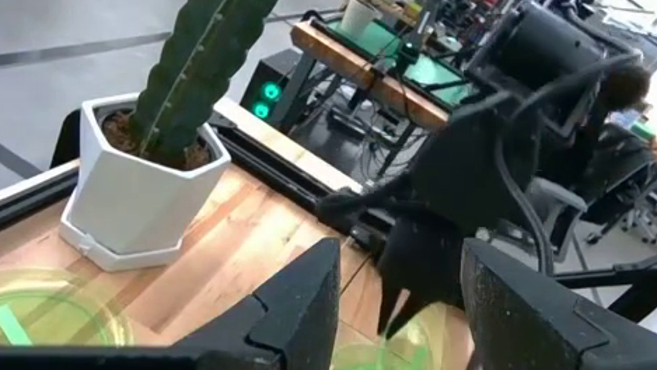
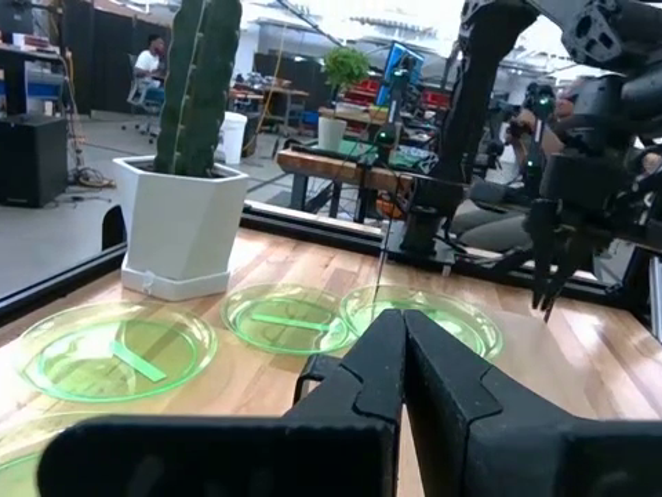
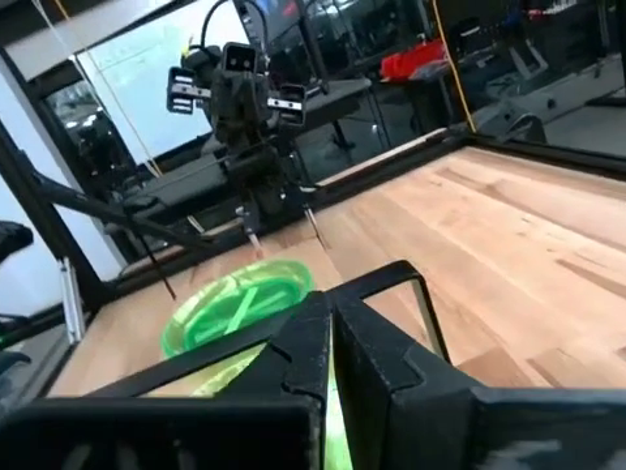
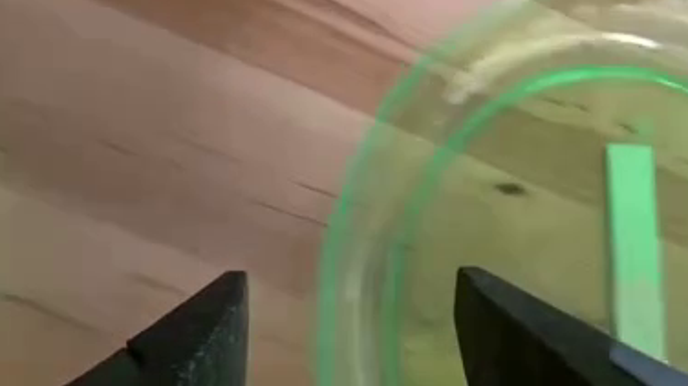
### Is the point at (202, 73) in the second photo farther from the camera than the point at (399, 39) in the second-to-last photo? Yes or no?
No.

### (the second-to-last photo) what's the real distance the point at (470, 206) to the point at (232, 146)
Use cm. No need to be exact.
37 cm.

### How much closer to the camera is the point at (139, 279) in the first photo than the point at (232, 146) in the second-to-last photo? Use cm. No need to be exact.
19 cm.

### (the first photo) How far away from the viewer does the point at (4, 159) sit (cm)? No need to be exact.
171 cm.

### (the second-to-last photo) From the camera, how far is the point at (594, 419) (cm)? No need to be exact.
4 cm.

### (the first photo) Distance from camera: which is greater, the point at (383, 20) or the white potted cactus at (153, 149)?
The point at (383, 20).

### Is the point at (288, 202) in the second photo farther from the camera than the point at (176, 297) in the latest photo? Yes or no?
Yes.

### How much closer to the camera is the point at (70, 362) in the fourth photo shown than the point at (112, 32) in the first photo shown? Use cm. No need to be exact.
272 cm.

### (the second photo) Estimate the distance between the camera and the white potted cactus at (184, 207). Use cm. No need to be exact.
49 cm.

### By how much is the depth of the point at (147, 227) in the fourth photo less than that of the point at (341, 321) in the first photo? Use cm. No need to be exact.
46 cm.

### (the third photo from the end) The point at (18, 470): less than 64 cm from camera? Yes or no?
Yes.

